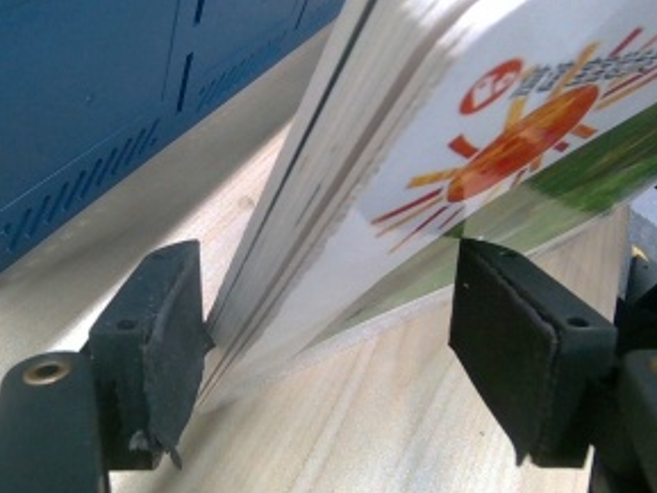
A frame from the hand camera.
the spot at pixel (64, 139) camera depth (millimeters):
116
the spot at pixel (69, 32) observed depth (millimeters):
96
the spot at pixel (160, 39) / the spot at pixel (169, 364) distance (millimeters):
93
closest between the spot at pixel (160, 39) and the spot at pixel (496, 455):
spot at pixel (160, 39)
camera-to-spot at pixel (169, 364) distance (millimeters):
75
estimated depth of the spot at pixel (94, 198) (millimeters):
150
